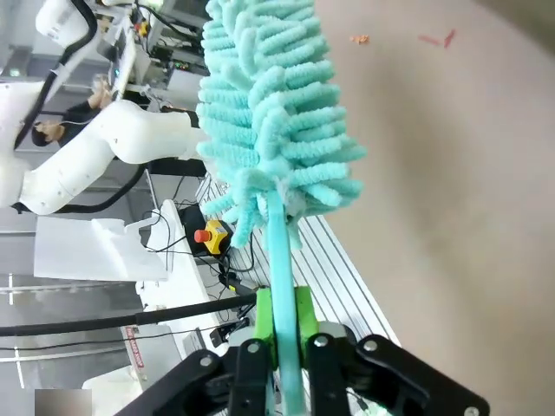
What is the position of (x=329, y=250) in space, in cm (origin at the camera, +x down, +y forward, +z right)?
(7.9, 66.3, 11.1)

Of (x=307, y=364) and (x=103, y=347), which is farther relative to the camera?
(x=103, y=347)

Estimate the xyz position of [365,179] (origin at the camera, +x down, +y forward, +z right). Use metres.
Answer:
(-0.048, 0.430, 0.125)

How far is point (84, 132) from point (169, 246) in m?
0.504

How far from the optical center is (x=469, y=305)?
31.5cm

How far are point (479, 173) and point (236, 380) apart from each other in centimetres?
34.2

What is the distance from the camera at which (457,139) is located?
326 millimetres

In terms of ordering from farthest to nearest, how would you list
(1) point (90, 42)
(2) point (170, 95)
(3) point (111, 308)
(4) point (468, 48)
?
(3) point (111, 308) → (2) point (170, 95) → (1) point (90, 42) → (4) point (468, 48)

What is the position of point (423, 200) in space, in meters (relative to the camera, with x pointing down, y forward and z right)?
(-0.016, 0.365, 0.184)

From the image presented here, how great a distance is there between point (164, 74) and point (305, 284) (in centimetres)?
207.7

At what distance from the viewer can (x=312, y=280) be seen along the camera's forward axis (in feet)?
2.302

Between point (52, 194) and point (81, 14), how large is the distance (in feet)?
1.342

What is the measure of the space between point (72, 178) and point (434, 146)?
68.3cm

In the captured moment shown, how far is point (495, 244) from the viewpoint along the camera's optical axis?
0.963 feet

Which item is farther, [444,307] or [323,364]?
[444,307]

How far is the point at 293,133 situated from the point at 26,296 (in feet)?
10.703

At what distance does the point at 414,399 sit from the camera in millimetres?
87

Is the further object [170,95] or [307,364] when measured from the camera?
[170,95]

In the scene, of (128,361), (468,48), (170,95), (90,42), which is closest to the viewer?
(468,48)

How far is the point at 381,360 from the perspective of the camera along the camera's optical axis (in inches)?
3.99

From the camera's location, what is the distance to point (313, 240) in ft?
2.285

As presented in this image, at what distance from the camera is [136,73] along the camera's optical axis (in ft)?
6.610

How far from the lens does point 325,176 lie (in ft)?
0.523
